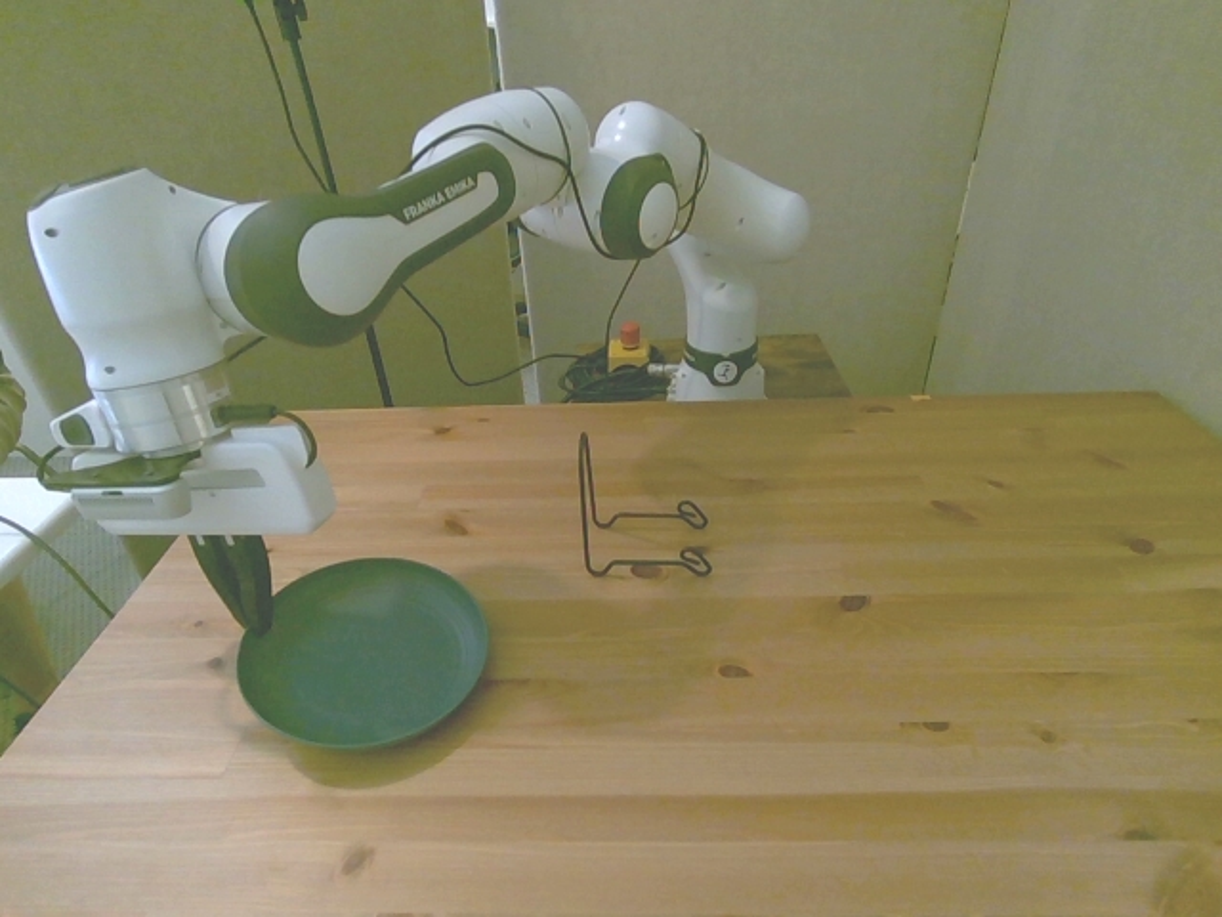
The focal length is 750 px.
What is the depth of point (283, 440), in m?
0.52
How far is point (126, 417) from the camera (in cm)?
49.6
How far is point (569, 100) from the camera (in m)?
0.72
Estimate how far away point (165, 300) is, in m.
0.48
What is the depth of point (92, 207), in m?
0.45
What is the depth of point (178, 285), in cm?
49.2
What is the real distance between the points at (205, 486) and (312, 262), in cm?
19.1
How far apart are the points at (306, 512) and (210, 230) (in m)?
0.20
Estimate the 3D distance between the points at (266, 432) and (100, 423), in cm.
10.9
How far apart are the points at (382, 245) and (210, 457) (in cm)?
19.2
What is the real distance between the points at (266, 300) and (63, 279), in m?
0.12
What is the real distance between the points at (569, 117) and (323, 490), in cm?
42.4
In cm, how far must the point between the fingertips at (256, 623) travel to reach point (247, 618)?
1.9
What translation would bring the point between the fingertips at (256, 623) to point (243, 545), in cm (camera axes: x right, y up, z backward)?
1.0, 6.9, 4.3
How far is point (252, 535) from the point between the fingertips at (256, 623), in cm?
8.4
